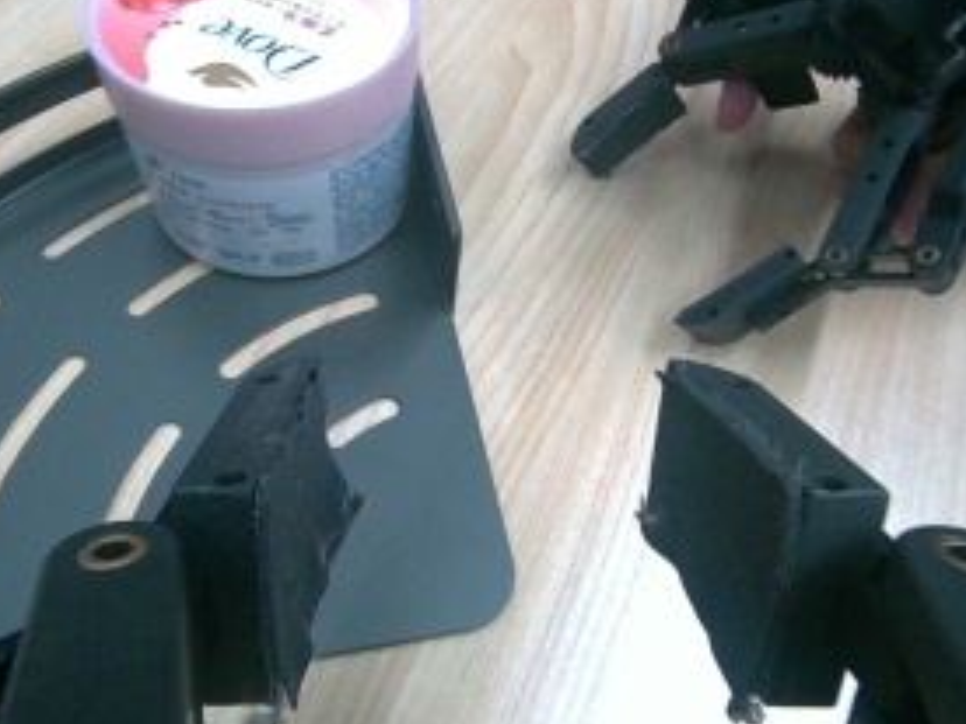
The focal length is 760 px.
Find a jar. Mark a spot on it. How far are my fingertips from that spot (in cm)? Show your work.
Where the fingertips would meet: pixel (488, 446), depth ≈ 11.4 cm
Jar: pixel (253, 117), depth ≈ 19.6 cm
Forward = object depth - fingertip depth = 19.6 - 11.4 = 8.2 cm
Right of the fingertips ≈ -5.4 cm
Down from the fingertips ≈ -8.0 cm
Straight-line distance = √(forward² + right² + down²) = √(8.2² + (-5.4)² + (-8.0)²) = 12.7 cm
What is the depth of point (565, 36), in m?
0.33
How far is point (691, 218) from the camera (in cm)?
28.1
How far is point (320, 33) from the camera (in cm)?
21.0
